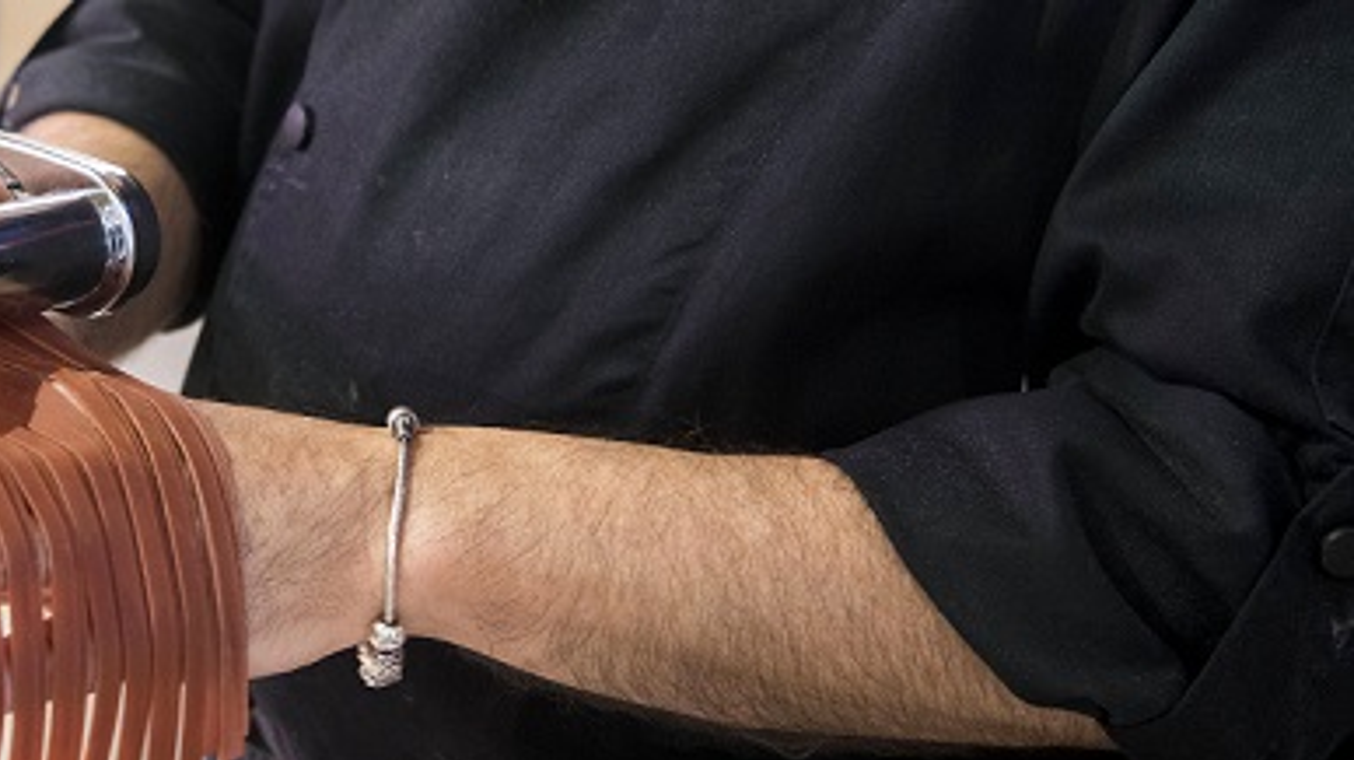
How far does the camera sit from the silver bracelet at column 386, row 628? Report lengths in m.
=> It's about 0.889 meters away.
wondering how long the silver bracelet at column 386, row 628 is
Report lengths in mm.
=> That's around 68 millimeters.
